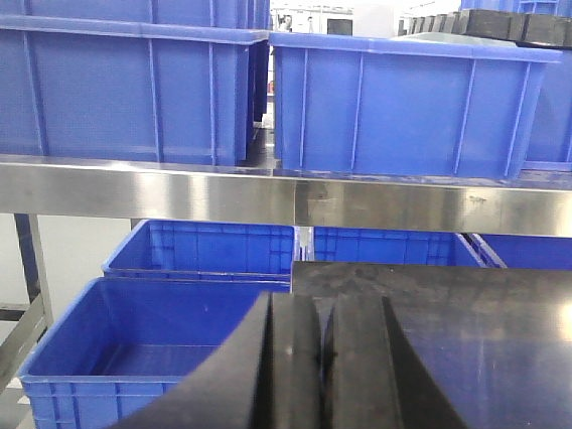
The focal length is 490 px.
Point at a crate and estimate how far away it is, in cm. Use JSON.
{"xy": [388, 106], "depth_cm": 58.2}
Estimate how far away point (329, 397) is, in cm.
8.4
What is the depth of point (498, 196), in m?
0.609
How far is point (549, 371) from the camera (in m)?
0.457
